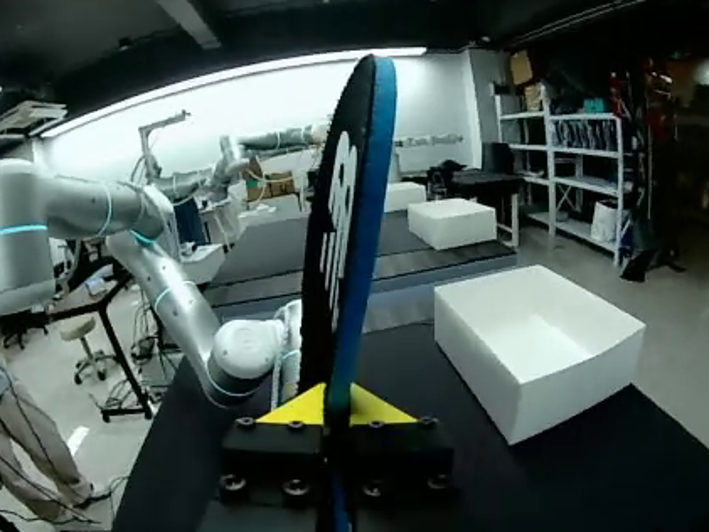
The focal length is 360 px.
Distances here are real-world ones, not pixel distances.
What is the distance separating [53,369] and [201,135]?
3418 mm

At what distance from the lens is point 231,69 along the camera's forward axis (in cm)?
389.0

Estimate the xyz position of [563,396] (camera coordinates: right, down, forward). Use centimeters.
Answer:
(33.7, 21.1, 47.1)

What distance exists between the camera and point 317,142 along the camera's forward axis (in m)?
1.541

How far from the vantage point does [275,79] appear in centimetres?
416.6

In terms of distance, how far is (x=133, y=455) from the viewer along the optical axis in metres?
1.372

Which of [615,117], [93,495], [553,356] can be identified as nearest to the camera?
[553,356]

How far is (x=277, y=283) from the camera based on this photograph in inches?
53.68

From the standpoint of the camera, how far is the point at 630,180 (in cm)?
247.4

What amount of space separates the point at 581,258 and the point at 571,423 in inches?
125.16

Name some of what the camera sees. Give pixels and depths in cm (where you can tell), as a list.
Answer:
- white shoebox (558, 347): 69.9 cm
- insole (339, 263)

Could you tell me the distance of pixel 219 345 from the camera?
1.623 ft

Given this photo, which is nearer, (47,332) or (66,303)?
(66,303)

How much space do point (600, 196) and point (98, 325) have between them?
18.590 feet

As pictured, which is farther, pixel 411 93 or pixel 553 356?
pixel 411 93

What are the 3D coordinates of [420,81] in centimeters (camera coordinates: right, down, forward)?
(93.5, -254.4, 437.9)

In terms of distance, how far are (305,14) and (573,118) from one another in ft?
11.801

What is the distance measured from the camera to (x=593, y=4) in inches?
91.04
